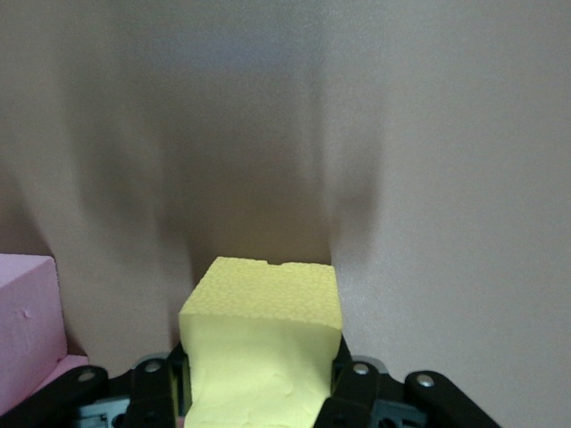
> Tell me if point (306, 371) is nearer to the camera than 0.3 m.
yes
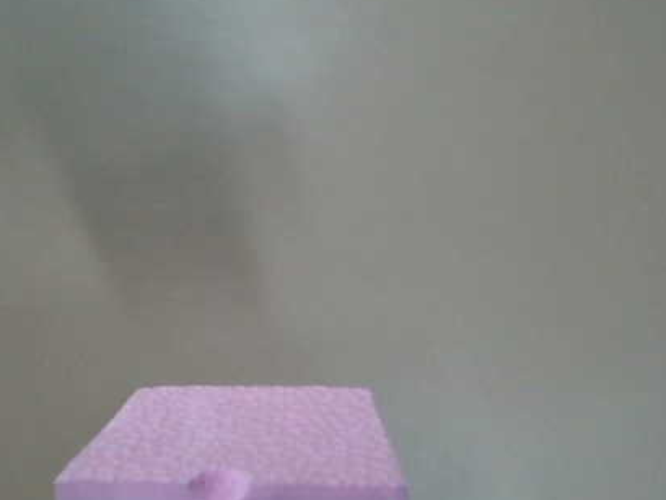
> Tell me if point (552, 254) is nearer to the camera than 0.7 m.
yes
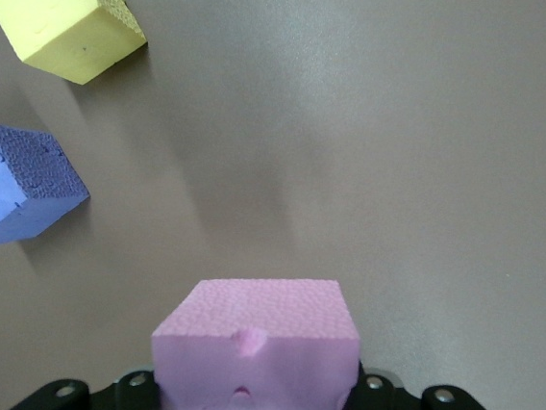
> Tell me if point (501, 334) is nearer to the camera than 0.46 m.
yes
